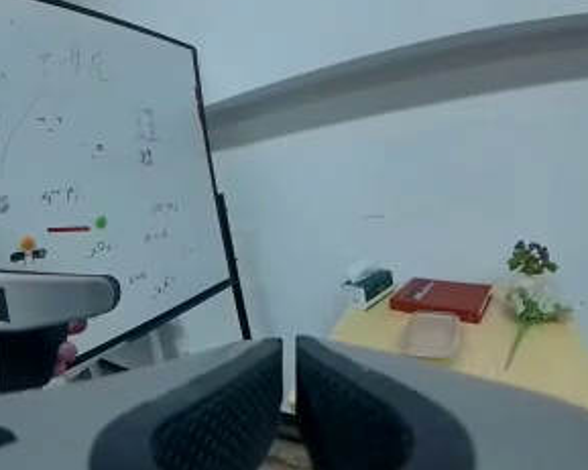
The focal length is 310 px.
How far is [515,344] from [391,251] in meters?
0.50

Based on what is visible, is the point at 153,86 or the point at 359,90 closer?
the point at 153,86

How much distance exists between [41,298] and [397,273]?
1008mm

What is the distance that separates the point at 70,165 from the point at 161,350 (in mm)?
1151

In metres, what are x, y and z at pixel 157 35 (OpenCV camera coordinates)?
(-0.442, -0.631, 0.811)

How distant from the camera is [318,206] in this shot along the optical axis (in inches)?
42.61

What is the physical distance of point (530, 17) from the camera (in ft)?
1.85

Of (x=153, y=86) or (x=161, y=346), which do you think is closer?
(x=153, y=86)

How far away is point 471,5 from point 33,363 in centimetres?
104.9

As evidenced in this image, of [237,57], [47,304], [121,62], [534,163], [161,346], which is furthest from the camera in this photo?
[161,346]

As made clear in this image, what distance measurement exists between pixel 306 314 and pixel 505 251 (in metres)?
0.74

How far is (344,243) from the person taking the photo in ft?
3.53

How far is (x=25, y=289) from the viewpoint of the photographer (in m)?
0.14

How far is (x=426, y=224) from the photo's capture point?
0.95m

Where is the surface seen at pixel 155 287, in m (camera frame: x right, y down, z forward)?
(-0.376, 0.151, 0.804)

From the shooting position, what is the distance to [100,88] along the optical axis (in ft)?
2.14

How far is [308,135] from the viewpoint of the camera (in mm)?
1033

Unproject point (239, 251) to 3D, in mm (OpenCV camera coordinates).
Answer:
(-227, 70, 1268)

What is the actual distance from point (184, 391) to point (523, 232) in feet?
3.46

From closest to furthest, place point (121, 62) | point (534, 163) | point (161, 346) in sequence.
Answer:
point (121, 62)
point (534, 163)
point (161, 346)

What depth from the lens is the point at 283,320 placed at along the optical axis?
4.105ft

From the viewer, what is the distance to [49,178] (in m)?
0.56

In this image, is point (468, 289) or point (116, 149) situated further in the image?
point (468, 289)
